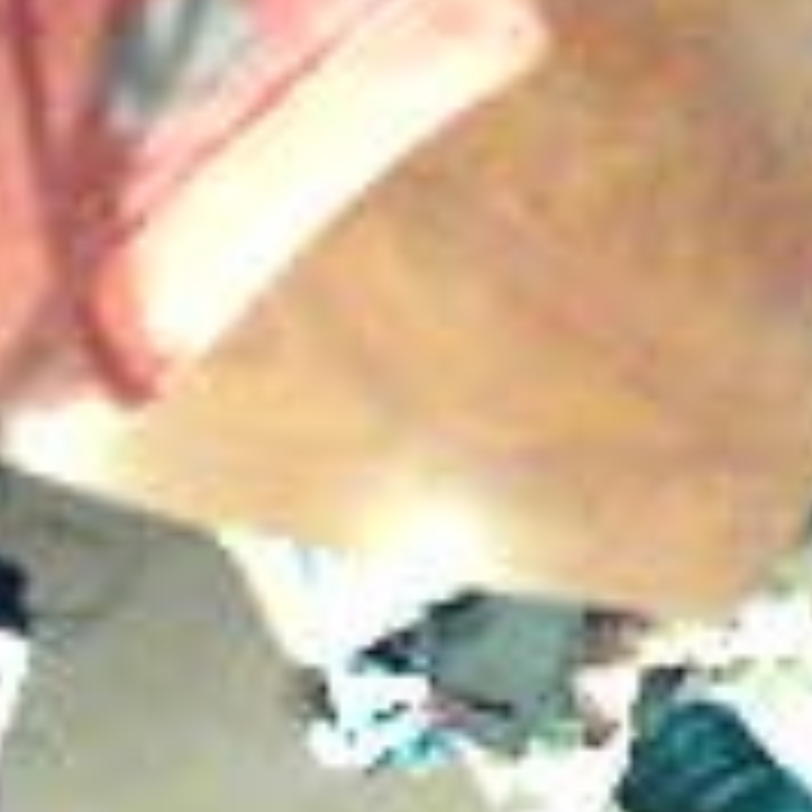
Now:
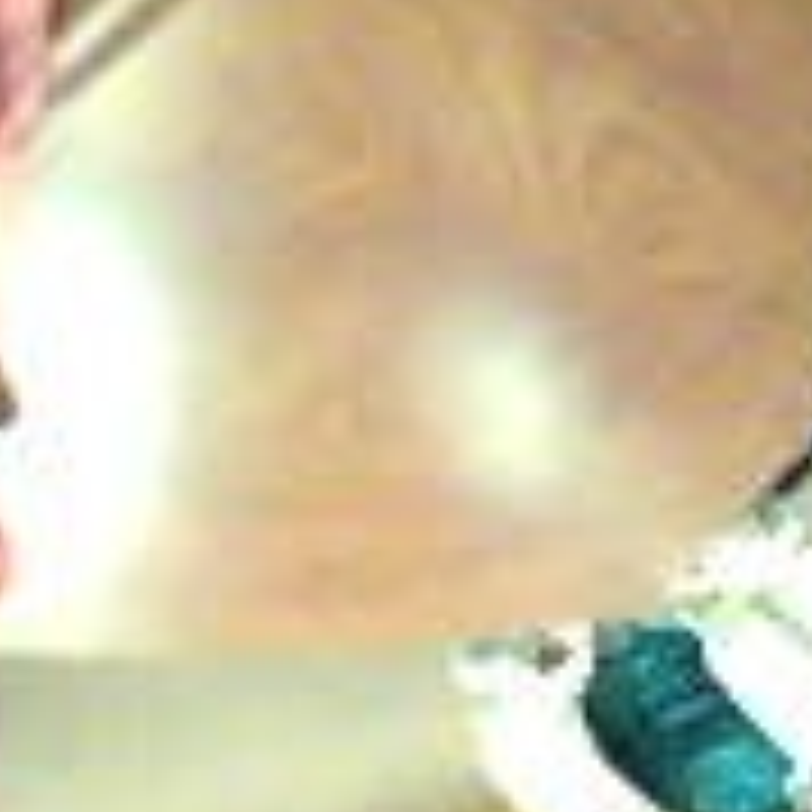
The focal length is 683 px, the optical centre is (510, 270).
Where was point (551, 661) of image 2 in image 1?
[590, 742]
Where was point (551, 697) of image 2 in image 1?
[587, 793]
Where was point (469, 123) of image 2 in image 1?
out of view
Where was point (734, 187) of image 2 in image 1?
out of view
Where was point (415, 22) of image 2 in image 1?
out of view
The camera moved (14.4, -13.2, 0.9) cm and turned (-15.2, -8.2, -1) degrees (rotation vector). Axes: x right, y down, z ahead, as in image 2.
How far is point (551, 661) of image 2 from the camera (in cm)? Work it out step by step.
Same point in image 1: (590, 742)
Lens distortion: too large to triangulate
Depth by eye ≈ 75.4 cm
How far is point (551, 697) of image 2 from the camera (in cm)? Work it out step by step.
Same point in image 1: (587, 793)
Lens distortion: too large to triangulate
Depth by eye ≈ 79.3 cm
